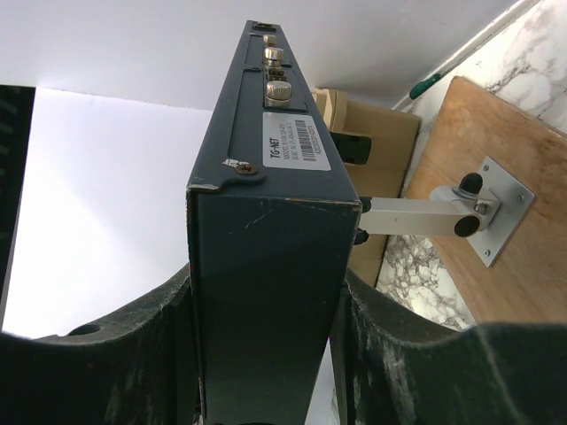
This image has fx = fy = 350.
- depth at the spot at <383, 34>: 56.1 centimetres
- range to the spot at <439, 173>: 54.2 centimetres
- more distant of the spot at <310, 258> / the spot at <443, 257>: the spot at <443, 257>
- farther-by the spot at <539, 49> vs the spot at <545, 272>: 6.1 centimetres
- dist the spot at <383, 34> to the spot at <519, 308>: 44.9 centimetres
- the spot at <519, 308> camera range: 35.2 centimetres
